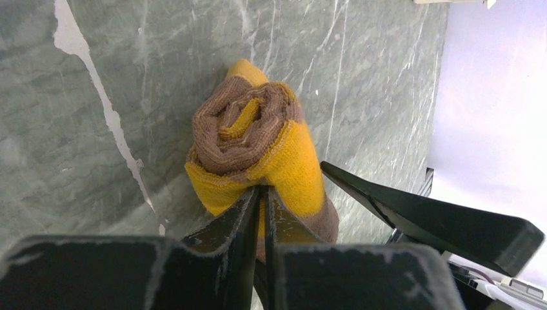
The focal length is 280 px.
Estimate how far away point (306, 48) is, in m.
0.218
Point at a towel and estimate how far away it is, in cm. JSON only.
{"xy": [253, 148], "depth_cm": 12.4}
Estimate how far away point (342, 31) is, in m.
0.250
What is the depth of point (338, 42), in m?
0.250
